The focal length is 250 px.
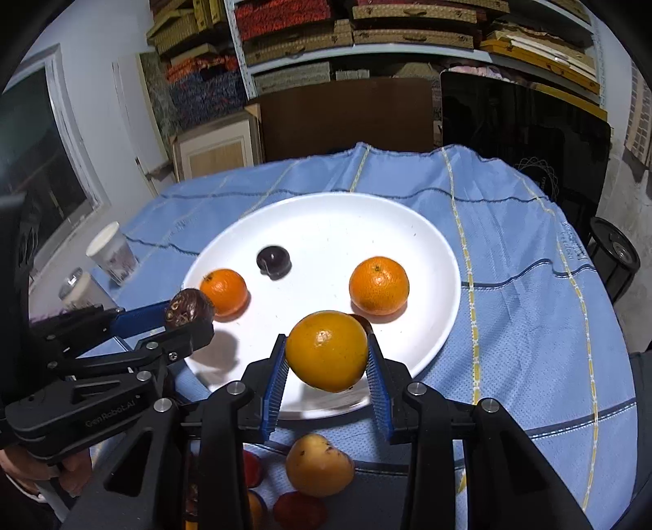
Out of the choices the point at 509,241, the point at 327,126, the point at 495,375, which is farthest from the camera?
the point at 327,126

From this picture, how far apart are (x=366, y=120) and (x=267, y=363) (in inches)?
46.75

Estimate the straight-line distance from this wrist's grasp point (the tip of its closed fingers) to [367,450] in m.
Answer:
0.08

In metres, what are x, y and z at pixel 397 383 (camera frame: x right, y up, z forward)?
(0.024, -0.037, 0.080)

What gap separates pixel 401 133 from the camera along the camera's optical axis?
0.98 metres

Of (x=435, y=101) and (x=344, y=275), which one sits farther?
(x=435, y=101)

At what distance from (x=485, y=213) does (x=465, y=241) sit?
7.9cm

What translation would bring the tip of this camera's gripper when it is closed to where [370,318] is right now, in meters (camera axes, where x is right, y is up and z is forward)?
(0.034, 0.003, 0.074)

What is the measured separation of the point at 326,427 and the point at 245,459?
0.199 feet

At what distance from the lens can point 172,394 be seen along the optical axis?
178 mm

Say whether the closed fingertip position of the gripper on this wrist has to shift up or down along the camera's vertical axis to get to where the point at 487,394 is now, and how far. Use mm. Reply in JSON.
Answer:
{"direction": "down", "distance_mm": 44}

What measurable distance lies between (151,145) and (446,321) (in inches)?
67.69

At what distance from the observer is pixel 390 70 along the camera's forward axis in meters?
0.86

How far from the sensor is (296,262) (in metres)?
0.27

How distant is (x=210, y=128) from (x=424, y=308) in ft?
4.79

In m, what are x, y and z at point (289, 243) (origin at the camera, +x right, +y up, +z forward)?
(-0.045, 0.041, 0.290)

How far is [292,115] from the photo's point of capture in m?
1.03

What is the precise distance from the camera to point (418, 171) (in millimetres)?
380

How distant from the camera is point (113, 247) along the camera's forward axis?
27.0cm

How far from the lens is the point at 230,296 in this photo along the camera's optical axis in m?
0.21

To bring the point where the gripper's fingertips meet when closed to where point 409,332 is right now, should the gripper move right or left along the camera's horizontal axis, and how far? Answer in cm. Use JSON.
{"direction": "right", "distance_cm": 6.3}

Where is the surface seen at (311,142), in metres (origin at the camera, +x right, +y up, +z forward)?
(-0.082, 0.667, 1.114)

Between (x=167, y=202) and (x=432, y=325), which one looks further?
(x=167, y=202)

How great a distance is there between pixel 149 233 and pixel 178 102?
1374mm

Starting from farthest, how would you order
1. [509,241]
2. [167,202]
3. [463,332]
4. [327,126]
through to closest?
[327,126] → [167,202] → [509,241] → [463,332]

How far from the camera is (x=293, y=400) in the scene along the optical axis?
0.515 ft

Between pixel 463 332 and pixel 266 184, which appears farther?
pixel 266 184
